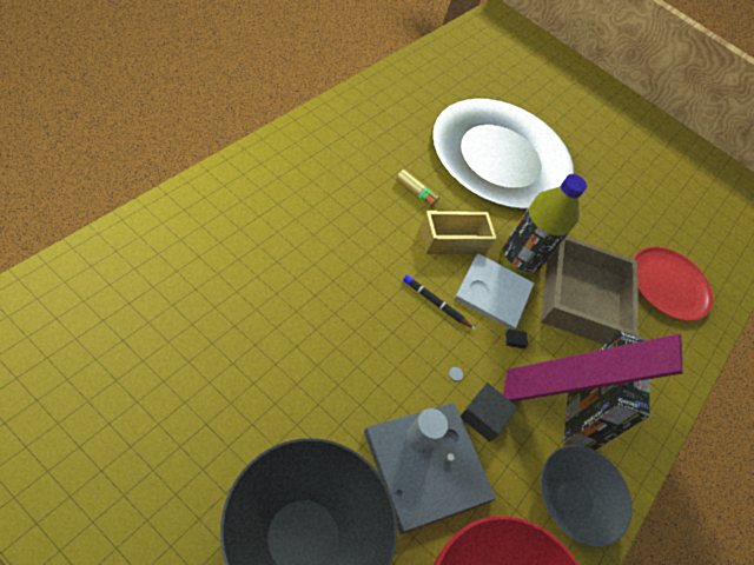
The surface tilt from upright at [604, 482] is 50 degrees.
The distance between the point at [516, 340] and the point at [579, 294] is 0.144 m.
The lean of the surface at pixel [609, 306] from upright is 90 degrees.
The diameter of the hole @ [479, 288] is 0.029 m.
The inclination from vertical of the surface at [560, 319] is 0 degrees.
